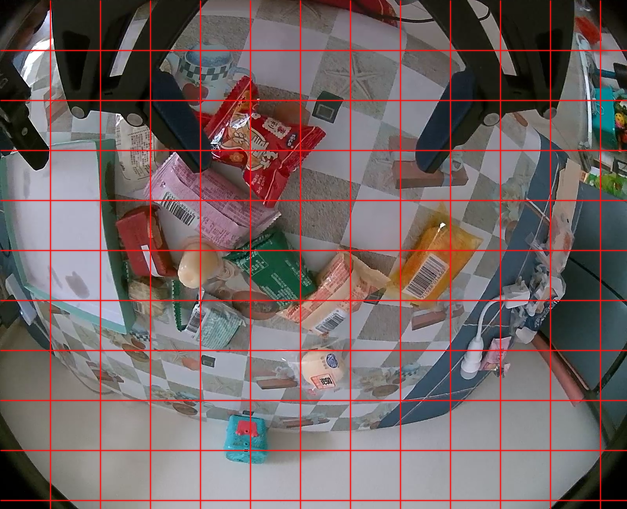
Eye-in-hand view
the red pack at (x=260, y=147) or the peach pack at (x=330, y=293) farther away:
peach pack
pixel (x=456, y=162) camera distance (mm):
212
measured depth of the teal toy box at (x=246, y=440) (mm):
307
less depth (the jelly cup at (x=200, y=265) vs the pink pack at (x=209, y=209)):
pink pack
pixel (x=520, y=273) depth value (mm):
294
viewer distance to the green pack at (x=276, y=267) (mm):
209
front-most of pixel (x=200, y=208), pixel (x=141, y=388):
pixel (x=200, y=208)
